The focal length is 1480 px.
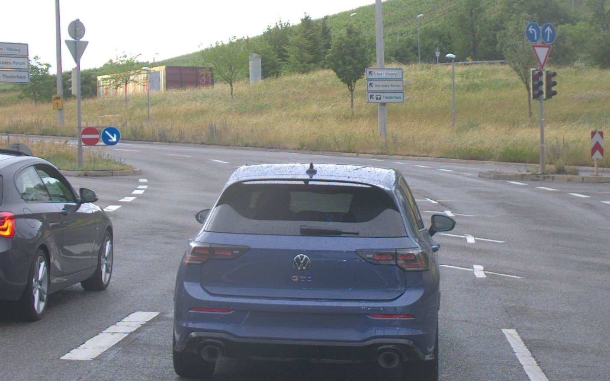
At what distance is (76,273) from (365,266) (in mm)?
5414

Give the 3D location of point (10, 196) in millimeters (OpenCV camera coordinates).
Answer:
(-2399, 46, 12033)

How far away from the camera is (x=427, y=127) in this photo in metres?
67.3

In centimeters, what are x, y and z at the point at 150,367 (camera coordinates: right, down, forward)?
(-108, 124, 1042)

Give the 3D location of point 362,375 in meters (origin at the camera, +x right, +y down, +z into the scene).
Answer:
(0.35, 1.10, 8.92)

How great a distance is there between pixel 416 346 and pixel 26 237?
14.4ft

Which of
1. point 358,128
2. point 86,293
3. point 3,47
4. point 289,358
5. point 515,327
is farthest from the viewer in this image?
point 358,128

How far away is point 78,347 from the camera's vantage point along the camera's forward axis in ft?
37.9

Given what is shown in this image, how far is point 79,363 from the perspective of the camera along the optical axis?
1057cm

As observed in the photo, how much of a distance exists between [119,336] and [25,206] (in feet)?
4.58

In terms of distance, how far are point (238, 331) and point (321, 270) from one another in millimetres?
619

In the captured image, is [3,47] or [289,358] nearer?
[289,358]

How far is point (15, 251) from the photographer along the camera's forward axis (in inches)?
473

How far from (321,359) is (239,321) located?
54 centimetres

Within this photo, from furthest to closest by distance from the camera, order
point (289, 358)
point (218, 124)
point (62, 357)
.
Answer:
point (218, 124), point (62, 357), point (289, 358)

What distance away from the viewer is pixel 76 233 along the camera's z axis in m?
13.5

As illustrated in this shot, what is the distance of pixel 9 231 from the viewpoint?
39.4ft

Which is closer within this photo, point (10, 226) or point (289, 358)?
point (289, 358)

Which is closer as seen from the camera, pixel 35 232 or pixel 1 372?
pixel 1 372

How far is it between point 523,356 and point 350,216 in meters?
3.06

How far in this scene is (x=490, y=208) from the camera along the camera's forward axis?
30.1 m

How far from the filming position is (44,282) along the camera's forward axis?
12562 mm

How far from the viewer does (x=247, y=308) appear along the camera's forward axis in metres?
8.95
